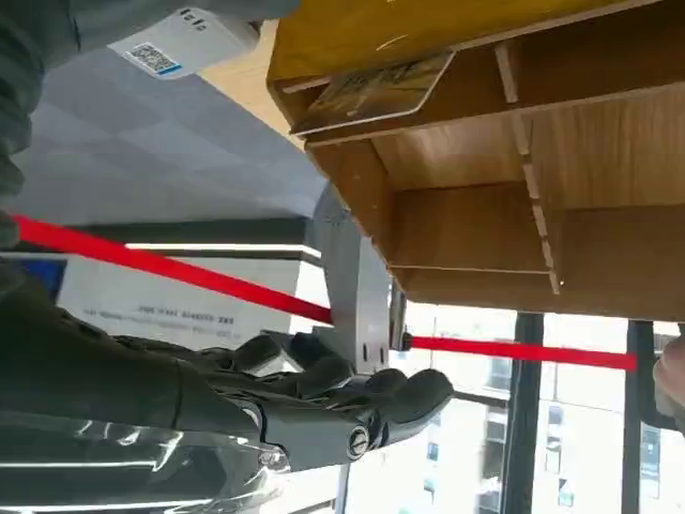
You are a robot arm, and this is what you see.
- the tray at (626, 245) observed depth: 24.7 centimeters
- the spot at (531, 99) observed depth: 17.2 centimeters
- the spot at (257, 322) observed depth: 343.1 centimeters
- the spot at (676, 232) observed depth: 23.7 centimeters
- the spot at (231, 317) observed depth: 357.2 centimeters
